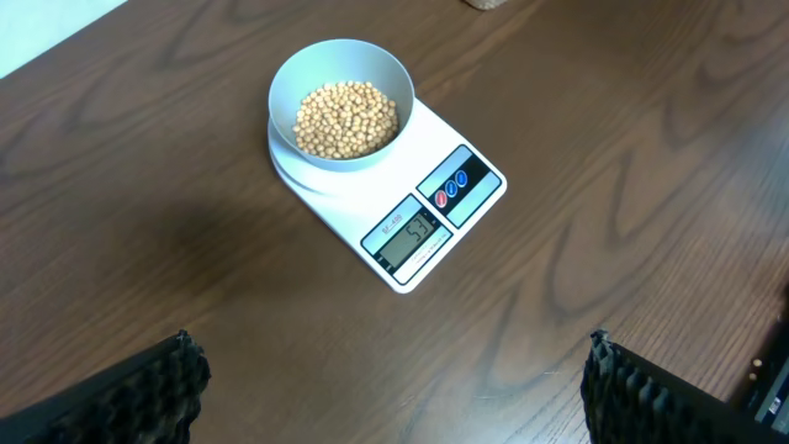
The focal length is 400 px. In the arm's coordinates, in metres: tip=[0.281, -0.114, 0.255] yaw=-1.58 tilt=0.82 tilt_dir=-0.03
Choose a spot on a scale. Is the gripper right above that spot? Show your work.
Scale: at (401, 207)
Where the gripper would land: (388, 371)
Offset right in the picture ~ 0.009 m
Offset up in the picture ~ 0.140 m
Picture right, in the arm's axes = (cos(yaw), sin(yaw)) = (cos(-1.58), sin(-1.58)) = (-0.009, -1.000)
Picture up, in the arm's axes = (-sin(yaw), cos(yaw)) = (1.000, -0.009)
Move = offset right * picture right + offset up * picture up = 0.009 * (-0.009, -1.000) + 0.140 * (1.000, -0.009) = (0.140, -0.010) m
Target = tip + move = (0.281, -0.114) + (0.140, -0.010) = (0.421, -0.124) m
Distance to move = sqrt(0.140**2 + (-0.010)**2) = 0.140 m
Lined up (within 0.02 m)? 0.140 >= 0.02, so no
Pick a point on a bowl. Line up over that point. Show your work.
Bowl: at (335, 61)
Where the gripper would land: (388, 371)
Offset right in the picture ~ -0.053 m
Offset up in the picture ~ 0.260 m
Picture right, in the arm's axes = (cos(yaw), sin(yaw)) = (cos(-1.58), sin(-1.58)) = (-0.009, -1.000)
Picture up, in the arm's axes = (-sin(yaw), cos(yaw)) = (1.000, -0.009)
Move = offset right * picture right + offset up * picture up = -0.053 * (-0.009, -1.000) + 0.260 * (1.000, -0.009) = (0.260, 0.051) m
Target = tip + move = (0.281, -0.114) + (0.260, 0.051) = (0.541, -0.063) m
Distance to move = sqrt(0.260**2 + 0.051**2) = 0.265 m
Already lined up (within 0.02 m)? 0.265 >= 0.02, so no
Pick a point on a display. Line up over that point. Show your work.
Display: at (417, 230)
Where the gripper would land: (388, 371)
Offset right in the picture ~ 0.023 m
Offset up in the picture ~ 0.120 m
Picture right, in the arm's axes = (cos(yaw), sin(yaw)) = (cos(-1.58), sin(-1.58)) = (-0.009, -1.000)
Picture up, in the arm's axes = (-sin(yaw), cos(yaw)) = (1.000, -0.009)
Move = offset right * picture right + offset up * picture up = 0.023 * (-0.009, -1.000) + 0.120 * (1.000, -0.009) = (0.120, -0.024) m
Target = tip + move = (0.281, -0.114) + (0.120, -0.024) = (0.401, -0.138) m
Distance to move = sqrt(0.120**2 + (-0.024)**2) = 0.122 m
Already lined up (within 0.02 m)? 0.122 >= 0.02, so no
